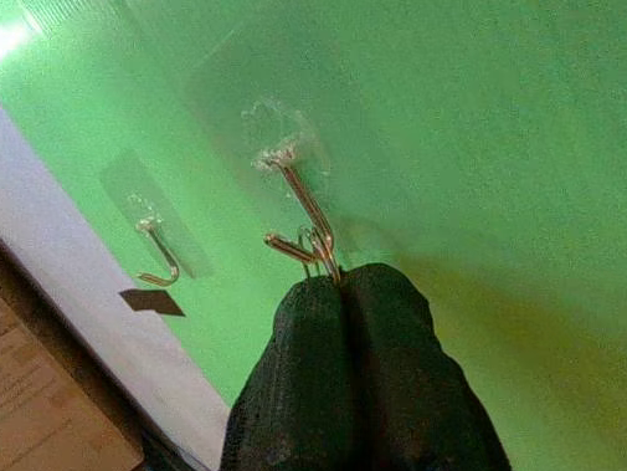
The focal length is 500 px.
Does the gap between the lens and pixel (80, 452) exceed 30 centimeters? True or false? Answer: True.
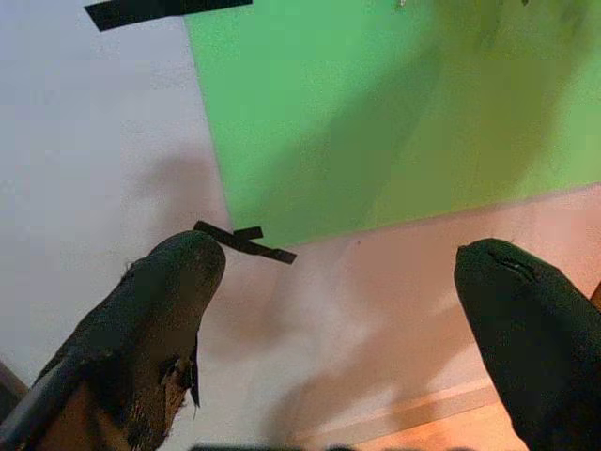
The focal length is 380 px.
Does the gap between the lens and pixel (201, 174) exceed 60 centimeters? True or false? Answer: False.
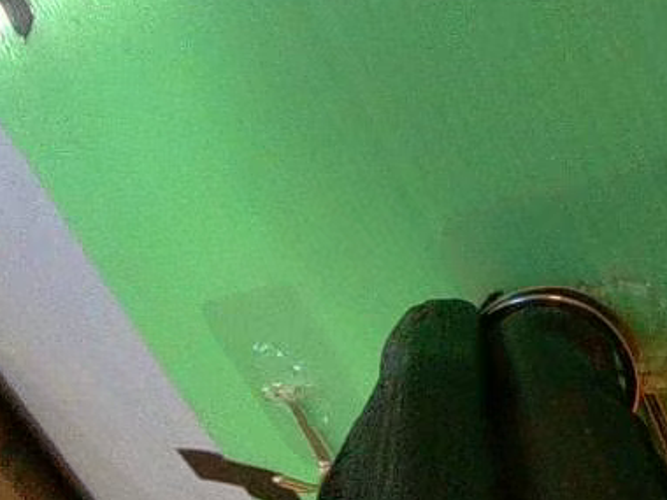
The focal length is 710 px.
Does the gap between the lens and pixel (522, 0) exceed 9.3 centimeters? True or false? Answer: False.
